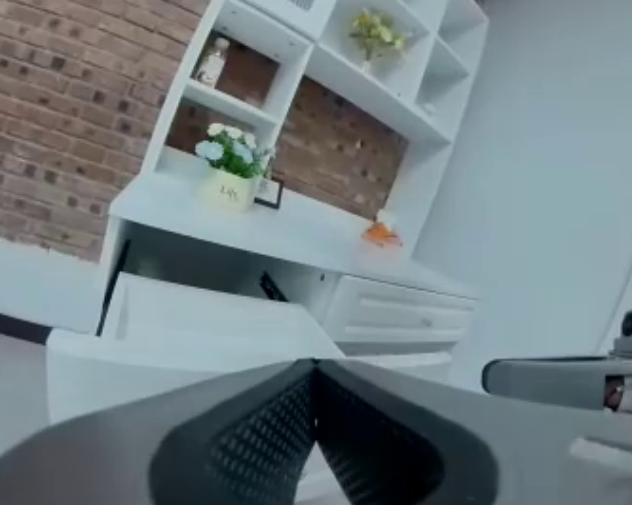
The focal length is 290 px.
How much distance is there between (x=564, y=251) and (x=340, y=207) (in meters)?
0.97

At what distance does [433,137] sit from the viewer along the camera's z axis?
1.09m

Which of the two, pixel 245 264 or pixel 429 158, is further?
pixel 429 158

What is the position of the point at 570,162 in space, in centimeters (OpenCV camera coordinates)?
(107.7, -35.3, 93.3)

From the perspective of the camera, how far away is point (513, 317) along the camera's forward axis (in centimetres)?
105.6

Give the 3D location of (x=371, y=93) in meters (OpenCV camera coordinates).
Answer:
(0.196, -0.555, 0.904)

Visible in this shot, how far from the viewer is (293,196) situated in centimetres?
108.2

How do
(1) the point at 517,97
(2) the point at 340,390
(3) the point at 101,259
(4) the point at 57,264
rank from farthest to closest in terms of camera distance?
(1) the point at 517,97 → (4) the point at 57,264 → (3) the point at 101,259 → (2) the point at 340,390

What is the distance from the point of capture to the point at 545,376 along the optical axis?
13.9 cm

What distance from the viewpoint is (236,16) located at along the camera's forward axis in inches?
23.99

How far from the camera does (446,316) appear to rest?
77.5 centimetres

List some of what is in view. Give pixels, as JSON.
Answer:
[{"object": "drawer", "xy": [183, 346]}]

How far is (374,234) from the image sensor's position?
3.941 feet

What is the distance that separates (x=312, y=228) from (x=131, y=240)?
0.52 m

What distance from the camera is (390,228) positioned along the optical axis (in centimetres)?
119.8

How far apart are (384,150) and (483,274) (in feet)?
2.44

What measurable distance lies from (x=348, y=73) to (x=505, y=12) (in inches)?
55.47

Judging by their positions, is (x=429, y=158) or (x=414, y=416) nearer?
(x=414, y=416)
